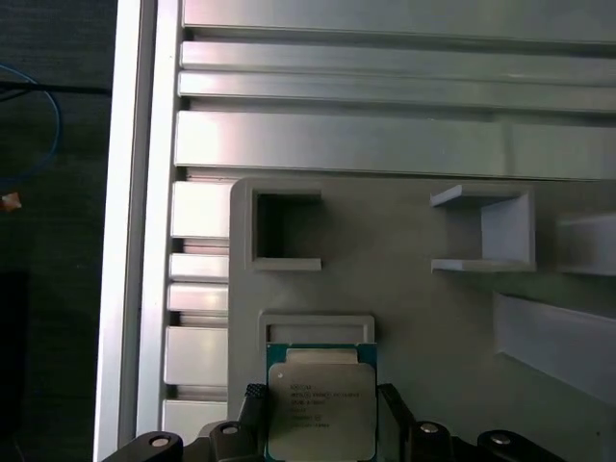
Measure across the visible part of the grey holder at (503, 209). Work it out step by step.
Real size: about 3.8 cm
Opposite edges: (482, 184), (484, 271)
Size in pixels = sqrt((484 - 482)^2 + (271 - 184)^2) = 87 px
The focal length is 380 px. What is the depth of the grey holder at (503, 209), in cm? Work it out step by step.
Distance = focal length * real size / size in pixels = 380 * 3.8 / 87 = 16.6 cm
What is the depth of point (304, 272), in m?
0.20
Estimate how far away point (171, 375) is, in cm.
20.6
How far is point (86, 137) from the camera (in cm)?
106.9
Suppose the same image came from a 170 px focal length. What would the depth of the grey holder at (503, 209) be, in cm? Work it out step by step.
Distance = focal length * real size / size in pixels = 170 * 3.8 / 87 = 7.4 cm
